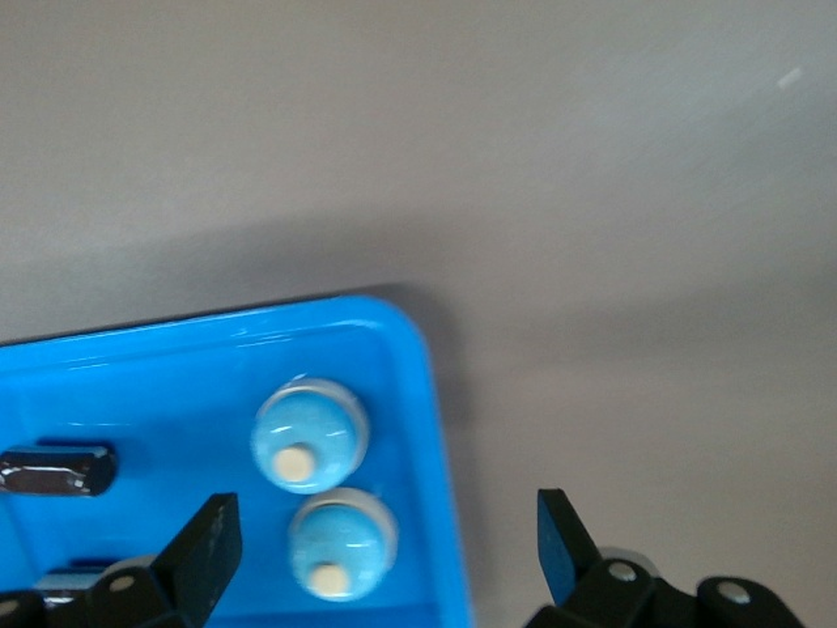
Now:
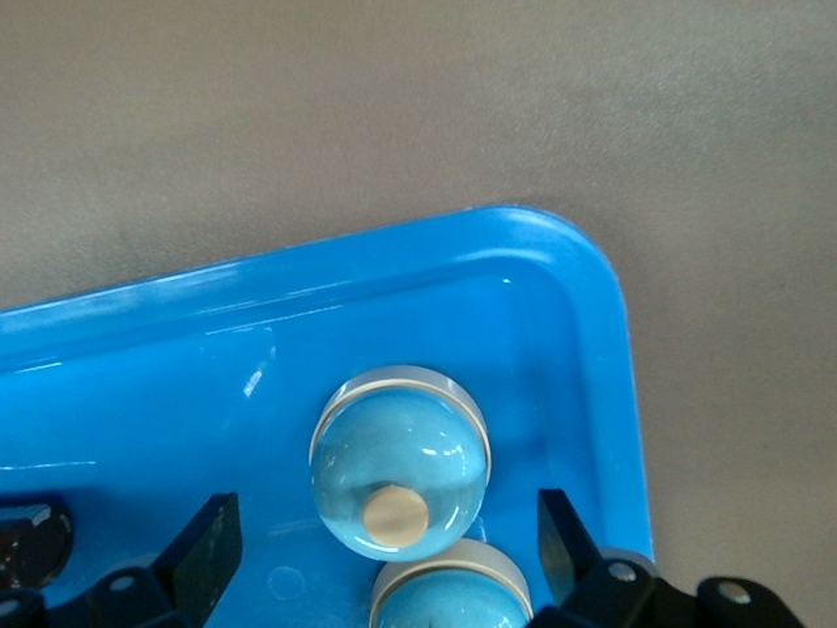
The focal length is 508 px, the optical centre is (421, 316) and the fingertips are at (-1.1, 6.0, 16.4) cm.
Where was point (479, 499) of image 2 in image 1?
[350, 458]
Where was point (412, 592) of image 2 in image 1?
[314, 516]
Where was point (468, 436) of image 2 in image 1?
[345, 421]
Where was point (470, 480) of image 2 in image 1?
[343, 447]
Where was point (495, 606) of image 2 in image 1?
[362, 528]
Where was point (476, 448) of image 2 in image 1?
[350, 428]
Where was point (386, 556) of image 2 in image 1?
[292, 489]
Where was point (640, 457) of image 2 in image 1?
[438, 441]
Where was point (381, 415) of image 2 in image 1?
[293, 407]
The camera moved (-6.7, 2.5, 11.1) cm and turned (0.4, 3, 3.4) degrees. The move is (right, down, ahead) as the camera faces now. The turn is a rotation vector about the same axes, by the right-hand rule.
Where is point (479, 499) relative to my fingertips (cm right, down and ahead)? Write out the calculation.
Match in image 1: (350, 458)
Lens distortion: small
Without the rotation = (350, 458) rotated by (-0.4, -3, -3.4) degrees = (331, 468)
Disparity in x = 331 - 479 = -148 px
Pixels from centre = 331 - 421 = -90 px
Depth = (focal length * move right - pixels from centre * move ahead) / disparity = (508 * (-6.7) - (-90) * 11.1) / (-148) = (-3403.6 - (-999)) / (-148) = -2404.6 / (-148) = 16.2 cm
Right of the camera = (x - centre x) * depth / focal length = (479 - 421) * 16.2 / 508 = 1.8 cm
Down from the camera = (y - centre y) * depth / focal length = (499 - 316) * 16.2 / 508 = 5.8 cm
From the fingertips = (right, down, depth) - fingertips = (1.8, 5.8, 16.2) - (-1.1, 6.0, 16.4) = (2.9, -0.2, -0.2) cm
Between the fingers? maybe
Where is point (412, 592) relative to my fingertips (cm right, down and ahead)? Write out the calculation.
Match in image 1: (314, 516)
Lens distortion: small
Without the rotation = (314, 516) rotated by (-0.4, -3, -3.4) degrees = (298, 529)
Disparity in x = 298 - 412 = -114 px
Pixels from centre = 298 - 421 = -123 px
Depth = (focal length * move right - pixels from centre * move ahead) / disparity = (508 * (-6.7) - (-123) * 11.1) / (-114) = (-3403.6 - (-1365.3)) / (-114) = -2038.3 / (-114) = 17.9 cm
Right of the camera = (x - centre x) * depth / focal length = (412 - 421) * 17.9 / 508 = -0.3 cm
Down from the camera = (y - centre y) * depth / focal length = (592 - 316) * 17.9 / 508 = 9.7 cm
From the fingertips = (right, down, depth) - fingertips = (-0.3, 9.7, 17.9) - (-1.1, 6.0, 16.4) = (0.8, 3.7, 1.5) cm
Between the fingers? no
